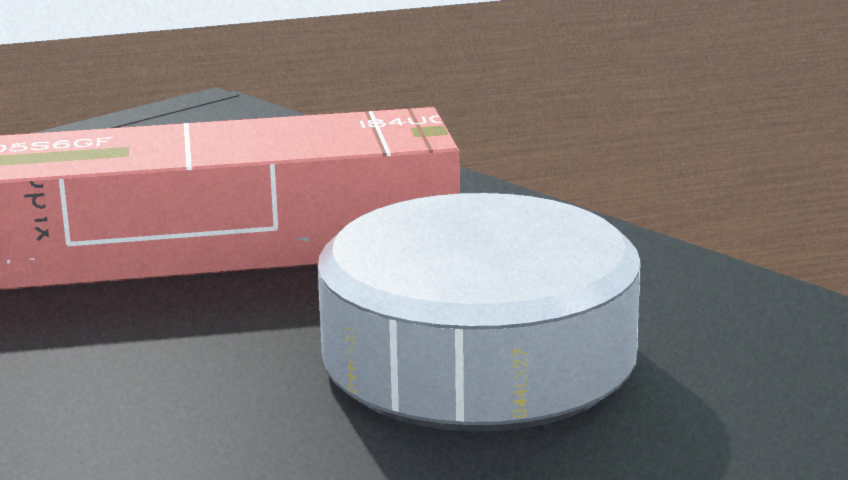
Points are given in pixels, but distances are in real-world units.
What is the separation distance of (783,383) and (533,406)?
0.073 meters

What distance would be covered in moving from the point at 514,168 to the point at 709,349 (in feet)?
11.696

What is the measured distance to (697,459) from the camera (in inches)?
14.76

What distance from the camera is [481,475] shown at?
37.0 cm

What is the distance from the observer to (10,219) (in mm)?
469

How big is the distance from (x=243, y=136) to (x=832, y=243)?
10.282 ft

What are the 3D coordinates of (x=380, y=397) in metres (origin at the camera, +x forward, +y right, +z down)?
(0.391, -0.011, 0.039)

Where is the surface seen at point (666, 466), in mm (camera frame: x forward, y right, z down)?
(372, 58, 54)

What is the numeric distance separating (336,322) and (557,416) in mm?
61

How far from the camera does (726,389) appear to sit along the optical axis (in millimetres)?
408

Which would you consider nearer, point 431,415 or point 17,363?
point 431,415

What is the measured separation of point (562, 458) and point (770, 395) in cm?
6.4

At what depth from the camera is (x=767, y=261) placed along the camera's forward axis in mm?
3391

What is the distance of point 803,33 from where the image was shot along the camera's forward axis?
517.9 cm

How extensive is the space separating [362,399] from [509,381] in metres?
0.040

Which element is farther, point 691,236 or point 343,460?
point 691,236

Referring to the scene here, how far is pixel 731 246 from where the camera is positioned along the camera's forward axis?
3.474m

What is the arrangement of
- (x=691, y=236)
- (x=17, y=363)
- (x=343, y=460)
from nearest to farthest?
(x=343, y=460) → (x=17, y=363) → (x=691, y=236)

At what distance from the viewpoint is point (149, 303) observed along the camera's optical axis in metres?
0.466

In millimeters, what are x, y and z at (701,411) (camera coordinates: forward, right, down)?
(397, 71, 44)

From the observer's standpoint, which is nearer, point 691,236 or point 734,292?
point 734,292

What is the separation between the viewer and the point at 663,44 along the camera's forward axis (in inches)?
200.13

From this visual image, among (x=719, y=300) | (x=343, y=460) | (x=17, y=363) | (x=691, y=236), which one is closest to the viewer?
(x=343, y=460)
